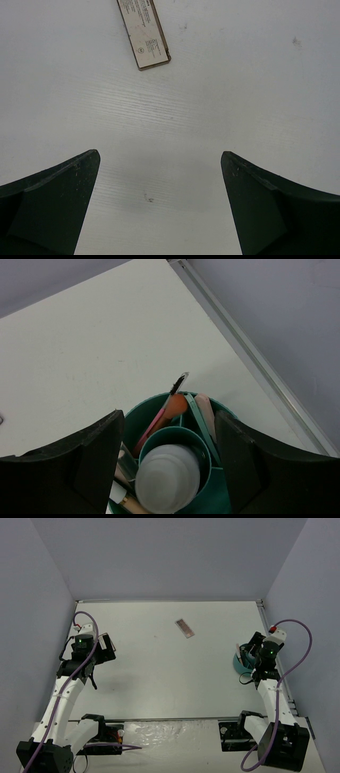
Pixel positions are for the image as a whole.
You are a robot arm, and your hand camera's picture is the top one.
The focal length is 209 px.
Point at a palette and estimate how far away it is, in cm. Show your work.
Location: (144, 34)
Opposite edges: (128, 36), (161, 25)
Apparent size = √((161 - 128)² + (36 - 25)²) = 35 px
Real size ≈ 5.2 cm
Distance from the camera = focal length · real size / apparent size = 209 · 5.2 / 35 = 31.1 cm
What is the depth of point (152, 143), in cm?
31.6
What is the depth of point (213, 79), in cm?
32.8
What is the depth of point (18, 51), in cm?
29.2
